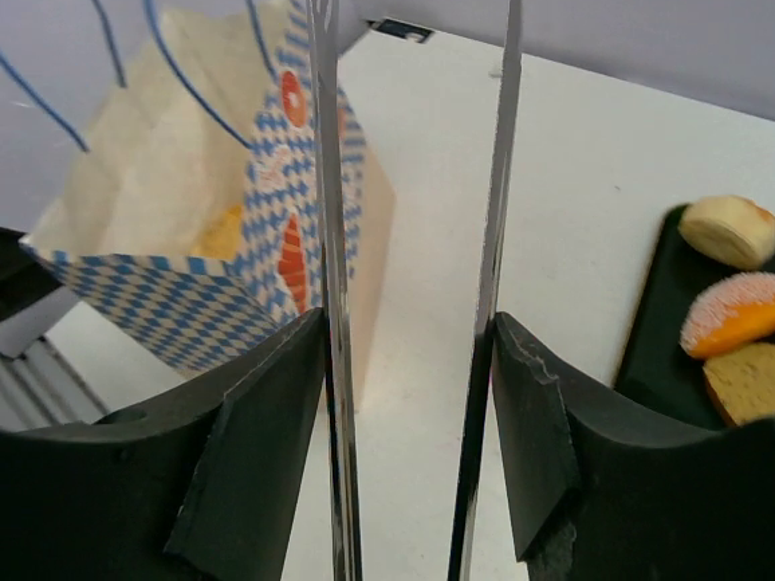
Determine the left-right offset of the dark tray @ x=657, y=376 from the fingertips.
Right by 21.1 centimetres.
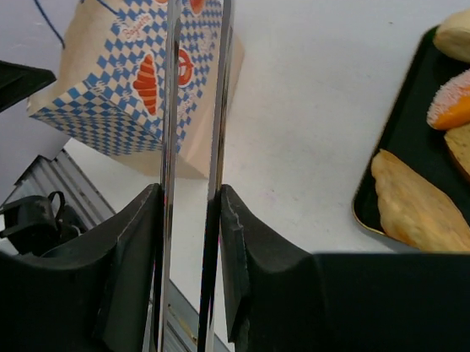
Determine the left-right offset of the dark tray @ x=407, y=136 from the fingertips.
Right by 27.0 centimetres.
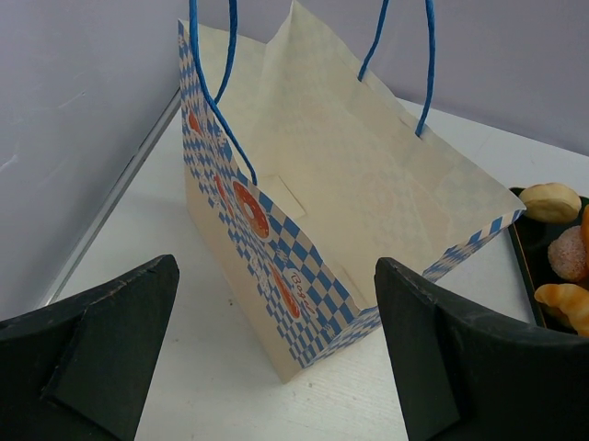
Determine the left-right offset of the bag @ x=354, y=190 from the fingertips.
Right by 8.0 centimetres.
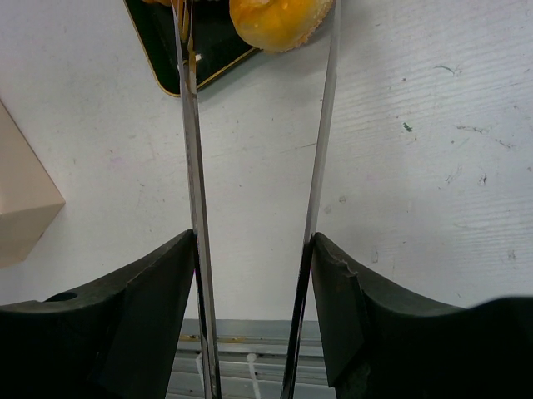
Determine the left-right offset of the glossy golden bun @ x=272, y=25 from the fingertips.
Right by 0.9 centimetres.
